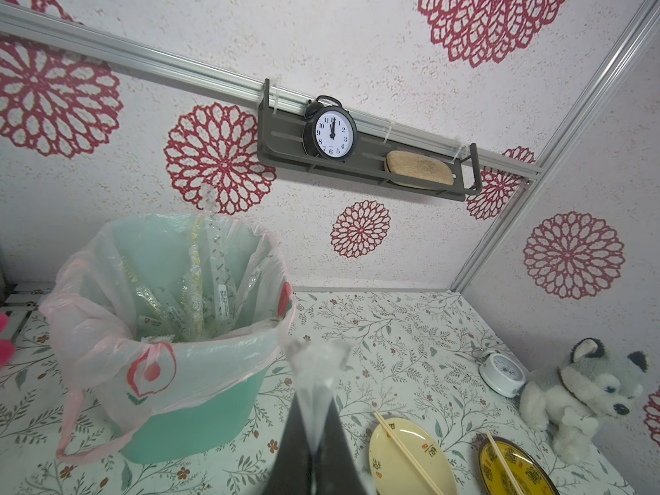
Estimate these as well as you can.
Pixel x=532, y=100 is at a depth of 672 millimetres.
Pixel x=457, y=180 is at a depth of 620 millimetres.
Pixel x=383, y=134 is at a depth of 560 millimetres.
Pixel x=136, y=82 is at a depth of 429 millimetres.
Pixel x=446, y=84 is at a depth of 582 millimetres.
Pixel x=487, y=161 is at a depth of 713 millimetres.
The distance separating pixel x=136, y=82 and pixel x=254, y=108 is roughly 184 millimetres.
